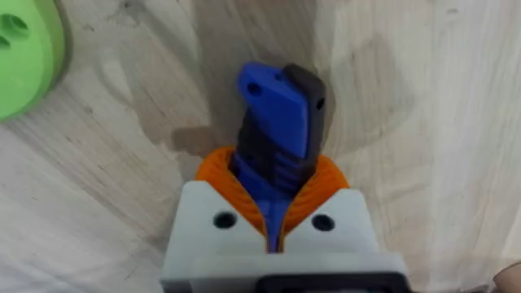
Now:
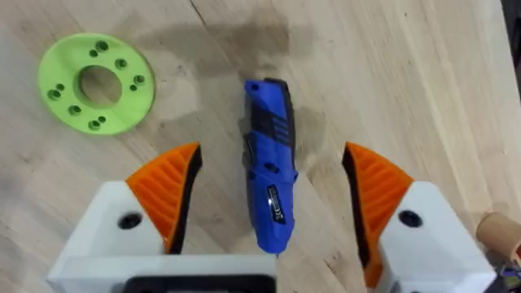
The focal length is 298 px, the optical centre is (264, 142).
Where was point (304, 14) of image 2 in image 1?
out of view
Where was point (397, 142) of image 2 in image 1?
[467, 178]
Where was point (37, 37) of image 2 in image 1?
out of view
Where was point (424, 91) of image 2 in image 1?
out of view
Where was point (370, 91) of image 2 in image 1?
[461, 111]
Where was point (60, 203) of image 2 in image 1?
out of view
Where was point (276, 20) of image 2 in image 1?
out of view
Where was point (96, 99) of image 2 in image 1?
out of view
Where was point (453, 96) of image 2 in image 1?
out of view
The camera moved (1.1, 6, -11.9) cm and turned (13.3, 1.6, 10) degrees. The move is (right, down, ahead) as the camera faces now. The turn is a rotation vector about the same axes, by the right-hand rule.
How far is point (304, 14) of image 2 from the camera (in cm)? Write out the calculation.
Same point in image 1: out of view, so can't triangulate
Depth by eye ≈ 27.3 cm
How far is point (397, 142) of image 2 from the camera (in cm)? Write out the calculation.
Same point in image 1: (467, 178)
Lens distortion: small
With the camera's turn undone = (467, 178) rotated by (-13.3, -1.6, -10) degrees = (473, 213)
Shift in x = 473 - 397 = 76 px
Pixels from centre = 473 - 264 = 209 px
Depth = (focal length · move right - pixels from centre · move ahead) / shift = (298 · 1.1 - 209 · (-11.9)) / 76 = (327.8 - (-2487.1)) / 76 = 2814.9 / 76 = 37.0 cm
